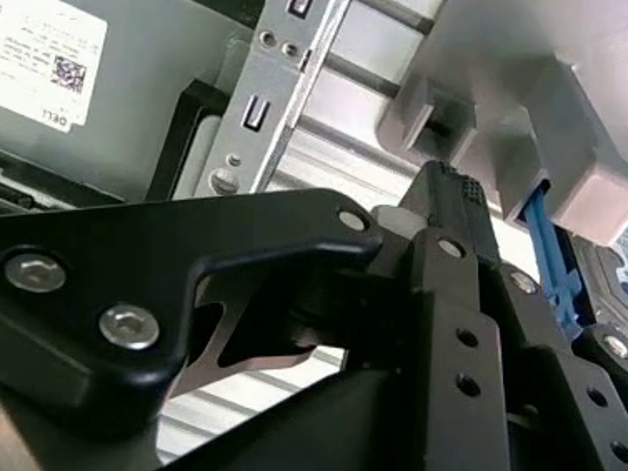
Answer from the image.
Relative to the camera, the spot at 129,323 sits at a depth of 8 centimeters.
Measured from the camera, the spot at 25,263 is 8 centimeters away.
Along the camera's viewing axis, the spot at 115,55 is 21 centimeters out.
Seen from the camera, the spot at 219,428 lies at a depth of 52 centimeters.
